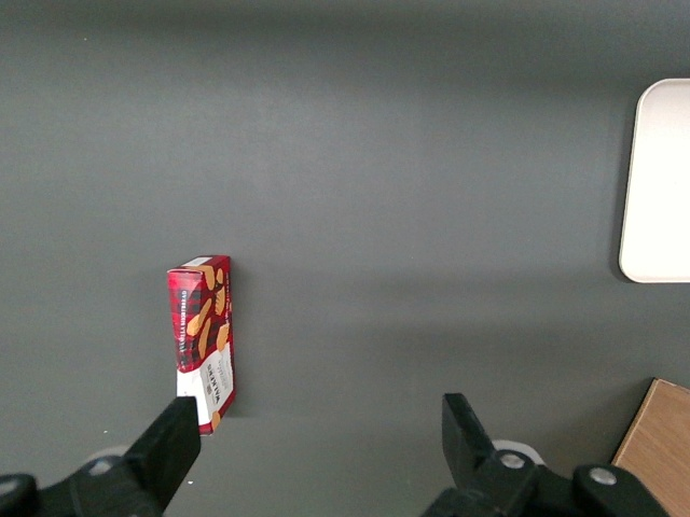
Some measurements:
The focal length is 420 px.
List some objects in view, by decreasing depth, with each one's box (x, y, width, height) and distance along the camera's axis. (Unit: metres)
- white plastic tray: [620, 79, 70, 203], 0.546 m
- brown wooden box: [612, 379, 78, 138], 0.538 m
- red cookie box: [167, 255, 68, 179], 0.452 m

